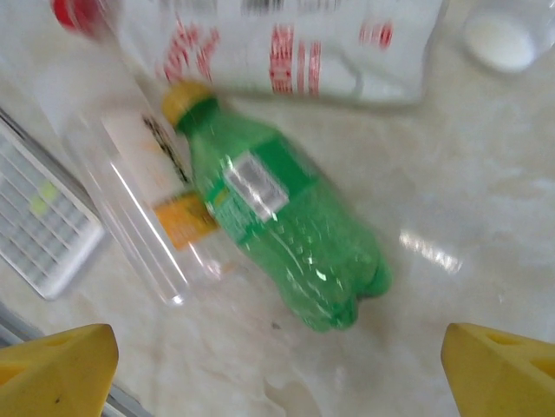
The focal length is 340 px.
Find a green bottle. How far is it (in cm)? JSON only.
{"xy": [286, 234], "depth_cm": 17.2}
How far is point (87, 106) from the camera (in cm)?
19.0
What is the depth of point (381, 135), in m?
0.212
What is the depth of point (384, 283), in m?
0.180
